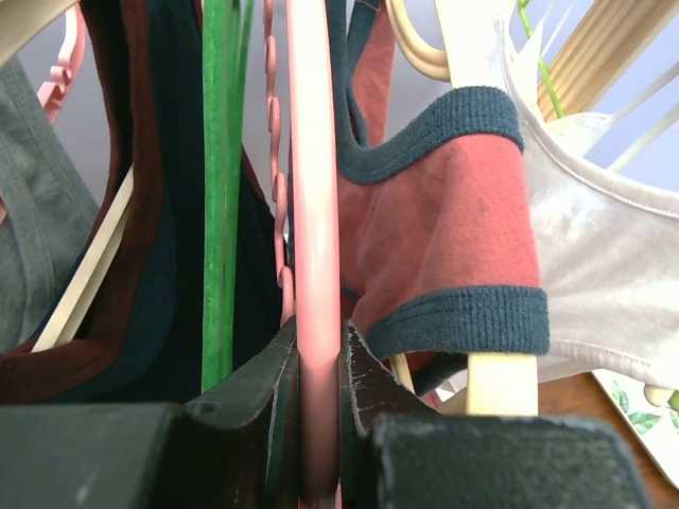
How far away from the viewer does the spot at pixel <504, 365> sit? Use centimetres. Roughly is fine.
10 centimetres from the camera.

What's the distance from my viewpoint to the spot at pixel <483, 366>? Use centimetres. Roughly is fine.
The spot at pixel <483, 366> sits about 10 centimetres away.

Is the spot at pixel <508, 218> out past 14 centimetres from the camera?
No.

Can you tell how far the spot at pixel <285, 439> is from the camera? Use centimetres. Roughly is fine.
Roughly 9 centimetres.

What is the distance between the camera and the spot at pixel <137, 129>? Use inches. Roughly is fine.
Looks like 8 inches.

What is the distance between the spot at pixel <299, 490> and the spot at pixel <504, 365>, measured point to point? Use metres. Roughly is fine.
roughly 0.06 metres

